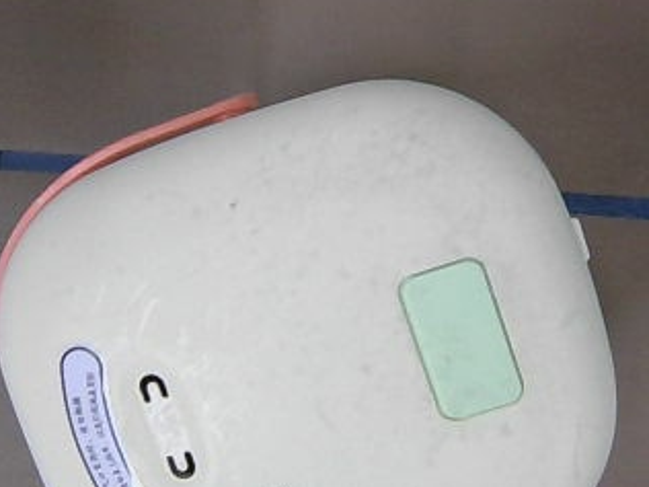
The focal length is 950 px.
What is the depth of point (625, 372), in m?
0.458
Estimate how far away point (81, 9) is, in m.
0.462
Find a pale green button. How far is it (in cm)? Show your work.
Position in the image: (452, 309)
Endpoints: (437, 267), (485, 411)
Size in the image = sqrt((485 - 437)^2 + (411 - 267)^2) = 152 px
Actual size: about 4.5 cm
Distance from the camera = focal length * actual size / size in the image = 950 * 4.5 / 152 = 28.1 cm
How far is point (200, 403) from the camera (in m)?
0.285
